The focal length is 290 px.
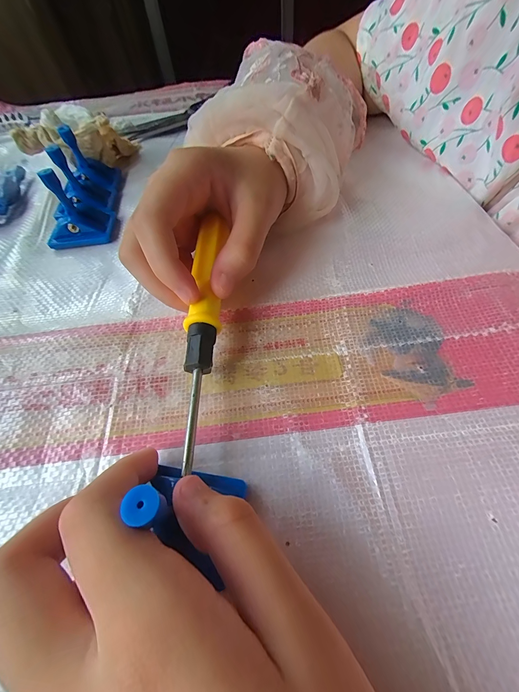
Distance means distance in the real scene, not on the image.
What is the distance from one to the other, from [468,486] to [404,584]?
0.043 meters

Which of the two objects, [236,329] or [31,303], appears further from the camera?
[31,303]

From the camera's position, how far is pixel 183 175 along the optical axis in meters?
0.131

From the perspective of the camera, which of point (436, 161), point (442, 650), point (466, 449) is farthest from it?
point (436, 161)

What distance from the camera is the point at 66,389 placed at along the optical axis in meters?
0.145

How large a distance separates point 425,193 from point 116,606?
28.6cm

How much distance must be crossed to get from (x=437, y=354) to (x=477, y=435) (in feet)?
0.130

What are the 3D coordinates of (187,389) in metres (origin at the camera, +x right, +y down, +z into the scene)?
(-0.035, 0.021, 0.141)

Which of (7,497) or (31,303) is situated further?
(31,303)

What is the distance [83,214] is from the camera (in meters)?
0.212

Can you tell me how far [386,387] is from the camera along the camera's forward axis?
13.6 cm

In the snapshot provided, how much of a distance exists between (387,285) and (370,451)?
0.096m

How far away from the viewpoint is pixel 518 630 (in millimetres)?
89

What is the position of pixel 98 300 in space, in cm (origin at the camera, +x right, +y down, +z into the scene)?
(-10.0, -2.8, 18.2)

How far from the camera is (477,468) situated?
11.3 centimetres

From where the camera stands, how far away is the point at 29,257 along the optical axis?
208 mm

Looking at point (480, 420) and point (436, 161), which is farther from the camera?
point (436, 161)

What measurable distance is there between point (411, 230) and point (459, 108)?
0.339 feet

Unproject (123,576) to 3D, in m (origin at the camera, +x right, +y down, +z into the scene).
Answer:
(-0.030, 0.051, 0.066)

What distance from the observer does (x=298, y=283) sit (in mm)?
178

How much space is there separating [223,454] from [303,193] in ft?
0.529

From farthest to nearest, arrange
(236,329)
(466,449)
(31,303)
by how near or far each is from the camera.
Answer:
1. (31,303)
2. (236,329)
3. (466,449)

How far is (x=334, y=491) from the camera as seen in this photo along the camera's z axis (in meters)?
0.113
